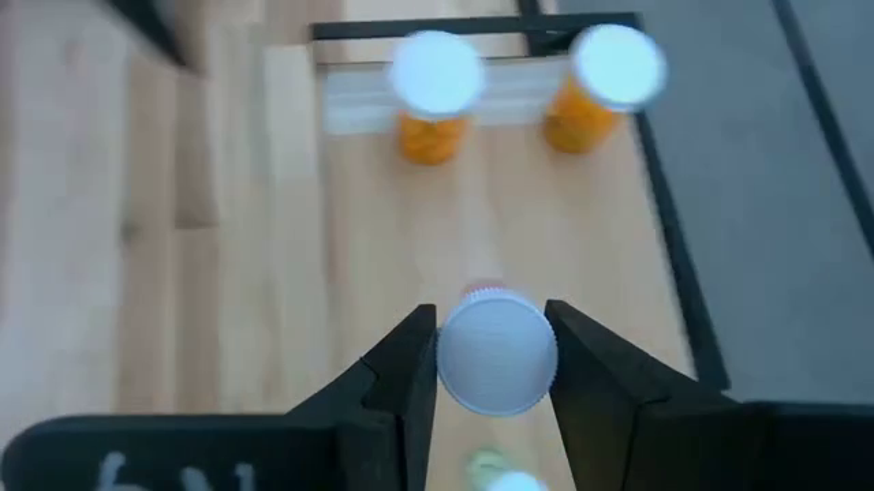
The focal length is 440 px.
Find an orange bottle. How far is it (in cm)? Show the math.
Position in the image: (615, 82)
Edges: (543, 130), (649, 37)
Size in pixels = √((649 − 543)² + (130 − 37)²) = 141 px
Actual size ≈ 7.6 cm
Depth = focal length × actual size / size in pixels = 440 × 7.6 / 141 = 23.7 cm
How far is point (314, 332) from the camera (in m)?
0.377
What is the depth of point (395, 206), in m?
0.259
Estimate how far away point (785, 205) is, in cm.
142.3
